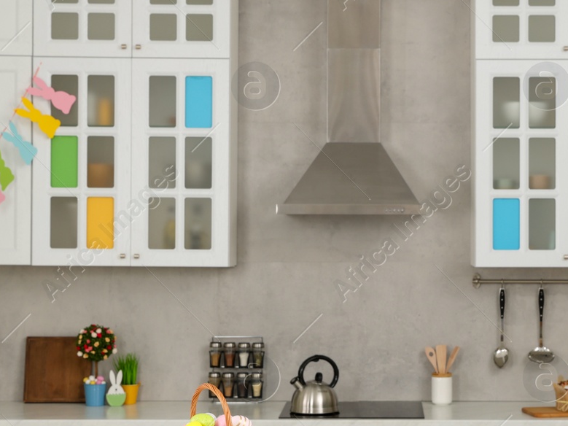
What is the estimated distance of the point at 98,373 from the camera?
14.6 ft

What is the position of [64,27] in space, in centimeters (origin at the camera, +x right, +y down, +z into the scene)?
(-91, -78, 421)

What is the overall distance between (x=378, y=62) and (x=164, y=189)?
1.09 m

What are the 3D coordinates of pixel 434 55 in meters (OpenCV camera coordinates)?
(0.69, -0.72, 4.39)

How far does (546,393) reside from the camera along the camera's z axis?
4274mm

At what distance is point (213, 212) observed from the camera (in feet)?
13.7

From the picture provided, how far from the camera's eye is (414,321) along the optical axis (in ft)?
14.3

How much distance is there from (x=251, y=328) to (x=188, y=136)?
3.05ft

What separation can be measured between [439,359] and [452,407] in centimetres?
22

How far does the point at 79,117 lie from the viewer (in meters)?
4.20

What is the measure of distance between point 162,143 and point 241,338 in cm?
96

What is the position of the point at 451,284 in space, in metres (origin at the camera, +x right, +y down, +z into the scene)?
(0.76, 0.33, 4.36)

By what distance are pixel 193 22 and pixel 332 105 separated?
0.69 m

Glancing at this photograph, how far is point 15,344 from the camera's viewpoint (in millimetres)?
4540

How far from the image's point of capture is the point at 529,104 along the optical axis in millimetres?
4004

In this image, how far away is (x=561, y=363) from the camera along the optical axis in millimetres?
4276

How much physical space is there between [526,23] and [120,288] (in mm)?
2155

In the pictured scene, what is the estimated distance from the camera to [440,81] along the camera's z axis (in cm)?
438
